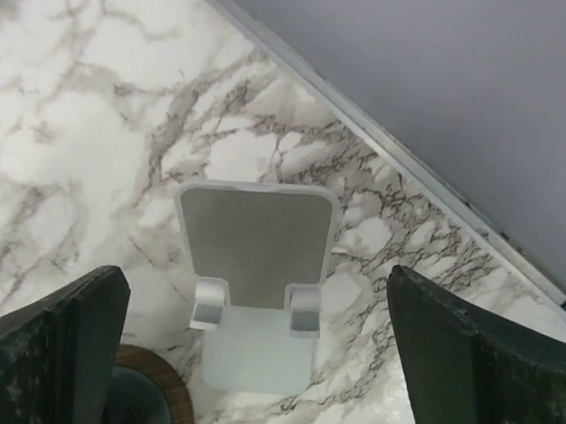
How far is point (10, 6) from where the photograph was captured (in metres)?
0.321

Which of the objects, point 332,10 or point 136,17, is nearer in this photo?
point 332,10

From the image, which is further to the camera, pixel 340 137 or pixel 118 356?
pixel 340 137

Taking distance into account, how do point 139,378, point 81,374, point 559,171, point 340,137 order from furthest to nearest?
point 340,137
point 139,378
point 559,171
point 81,374

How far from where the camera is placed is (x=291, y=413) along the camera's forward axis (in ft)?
0.923

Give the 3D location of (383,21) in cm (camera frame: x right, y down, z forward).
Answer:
(5.4, -10.3, 25.4)

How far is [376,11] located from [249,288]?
162 millimetres

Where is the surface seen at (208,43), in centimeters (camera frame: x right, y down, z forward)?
(-5.1, -11.5, 31.8)

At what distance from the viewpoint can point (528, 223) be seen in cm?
28.8

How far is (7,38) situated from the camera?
31.7 cm

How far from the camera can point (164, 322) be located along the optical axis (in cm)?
28.8

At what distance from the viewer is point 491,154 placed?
269mm

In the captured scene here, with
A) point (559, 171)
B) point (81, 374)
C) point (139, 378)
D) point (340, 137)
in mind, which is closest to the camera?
point (81, 374)

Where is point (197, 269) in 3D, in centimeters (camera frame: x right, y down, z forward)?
(-4.1, 2.7, 22.1)

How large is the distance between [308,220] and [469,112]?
0.428ft

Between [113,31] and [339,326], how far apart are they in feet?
0.818

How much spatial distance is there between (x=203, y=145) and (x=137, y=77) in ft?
0.218

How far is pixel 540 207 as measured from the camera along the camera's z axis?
10.59 inches

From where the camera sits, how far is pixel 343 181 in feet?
0.999

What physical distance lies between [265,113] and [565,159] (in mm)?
175

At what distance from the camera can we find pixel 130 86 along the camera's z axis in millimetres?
312

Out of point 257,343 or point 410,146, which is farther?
point 410,146
